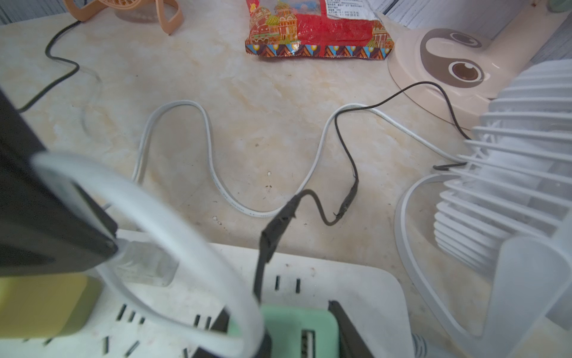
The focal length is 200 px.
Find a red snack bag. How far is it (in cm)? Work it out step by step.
Pixel: (295, 27)
Endpoints: (250, 27), (385, 29)
Size in pixels = √((385 - 250)² + (29 - 27)²) = 135 px
Physical size ≈ 18.7 cm
Distance from the camera = focal length × physical size / size in pixels = 200 × 18.7 / 135 = 27.7 cm
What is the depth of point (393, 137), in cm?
21.9
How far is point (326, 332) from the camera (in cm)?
7.6
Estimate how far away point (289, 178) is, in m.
0.184
